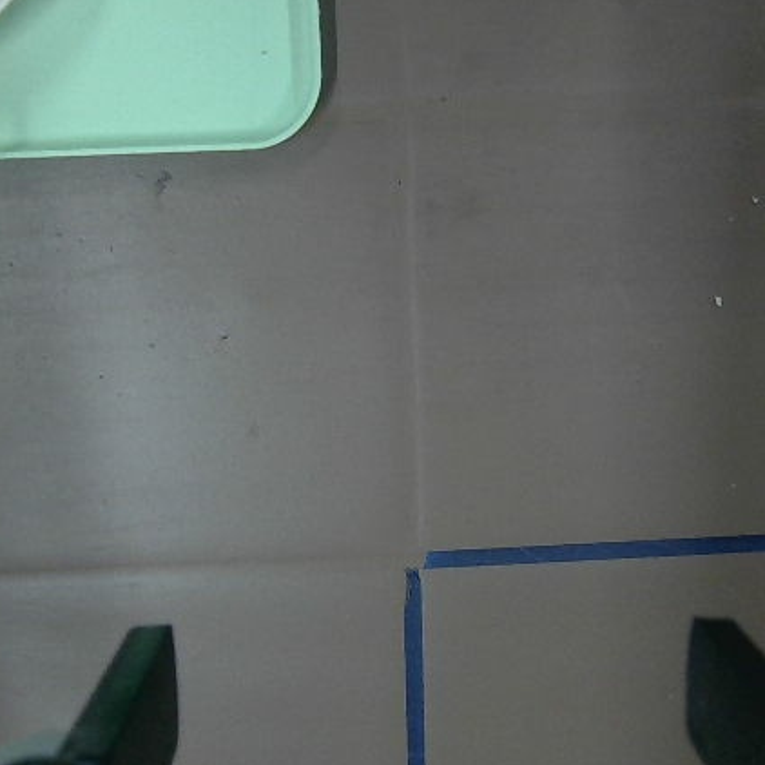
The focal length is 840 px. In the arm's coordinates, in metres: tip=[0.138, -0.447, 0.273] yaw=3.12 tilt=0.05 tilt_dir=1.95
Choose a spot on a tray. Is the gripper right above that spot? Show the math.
Tray: pixel (162, 31)
Going straight down, the gripper lands at: (382, 376)
Gap right in the picture ≈ -0.100 m
Gap up in the picture ≈ 0.169 m
Picture right, in the arm's axes = (cos(yaw), sin(yaw)) = (cos(3.12), sin(3.12)) = (-1.000, 0.022)
Picture up, in the arm's axes = (-sin(yaw), cos(yaw)) = (-0.022, -1.000)
Move = gap right × picture right + gap up × picture up = -0.100 × (-1.000, 0.022) + 0.169 × (-0.022, -1.000) = (0.096, -0.171) m
Goal = tip + move = (0.138, -0.447) + (0.096, -0.171) = (0.234, -0.618) m
Length of the move = √(0.096² + (-0.171)²) = 0.196 m
Lined up (within 0.02 m)? 0.196 ≥ 0.02, so no
